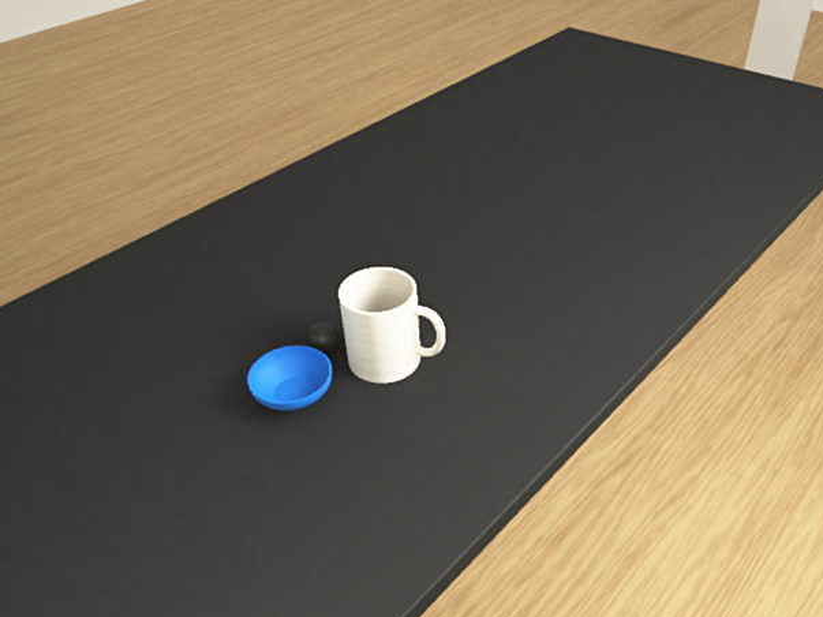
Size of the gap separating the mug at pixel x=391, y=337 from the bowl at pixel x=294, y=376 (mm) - 27 millimeters
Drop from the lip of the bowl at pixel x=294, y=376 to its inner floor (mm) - 30 millimeters
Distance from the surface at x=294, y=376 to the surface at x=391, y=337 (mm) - 138 millimeters
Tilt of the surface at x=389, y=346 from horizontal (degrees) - 90°
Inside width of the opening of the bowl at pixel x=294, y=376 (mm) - 93 millimeters
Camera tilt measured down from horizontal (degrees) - 39°
